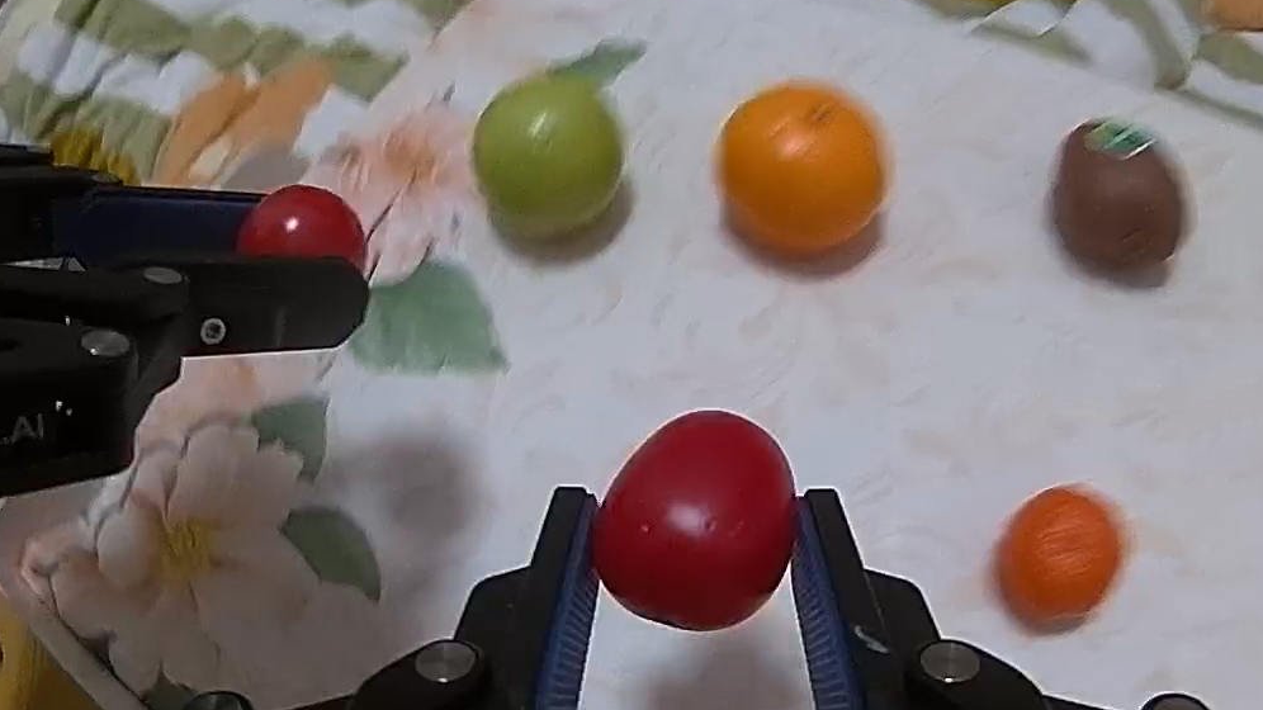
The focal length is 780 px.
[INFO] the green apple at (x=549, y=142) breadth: 5.0 cm
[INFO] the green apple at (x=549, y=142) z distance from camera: 24.6 cm
